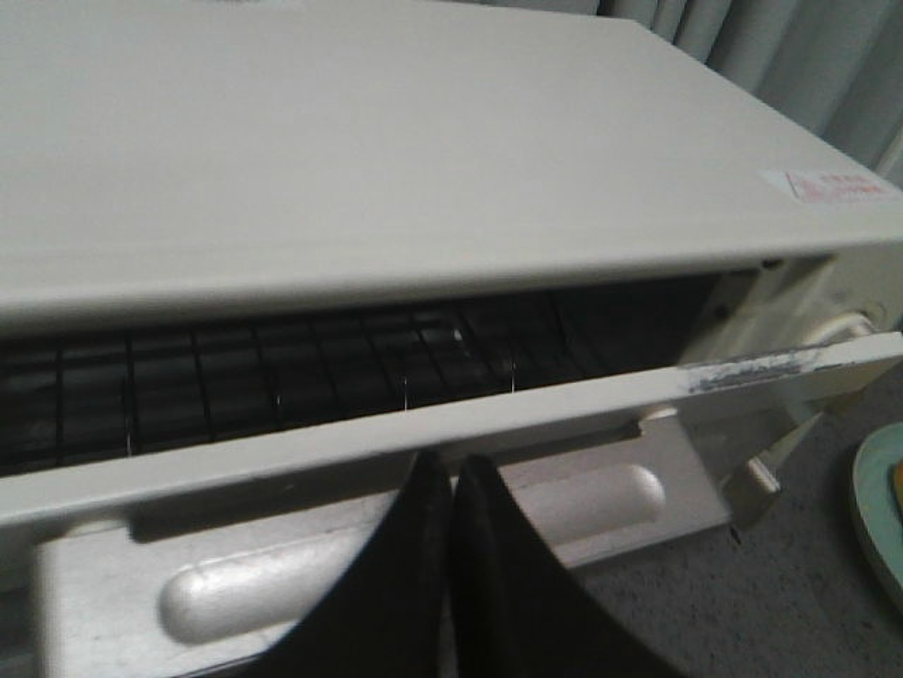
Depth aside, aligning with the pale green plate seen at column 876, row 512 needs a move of 0.23 m right and 0.16 m down.
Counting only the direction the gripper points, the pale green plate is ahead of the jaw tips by 0.22 m.
